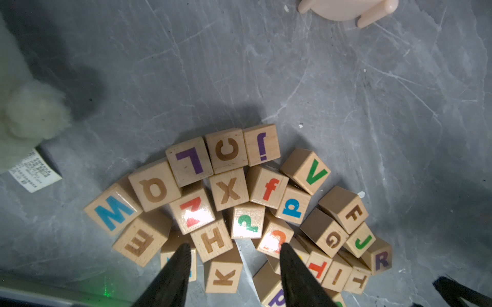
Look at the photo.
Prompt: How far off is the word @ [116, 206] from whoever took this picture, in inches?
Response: 4.9

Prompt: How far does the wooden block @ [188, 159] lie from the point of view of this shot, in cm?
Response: 13.2

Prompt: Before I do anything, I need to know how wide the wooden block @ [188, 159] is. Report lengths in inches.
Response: 1.1

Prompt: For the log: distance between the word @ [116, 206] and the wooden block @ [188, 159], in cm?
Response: 6.0

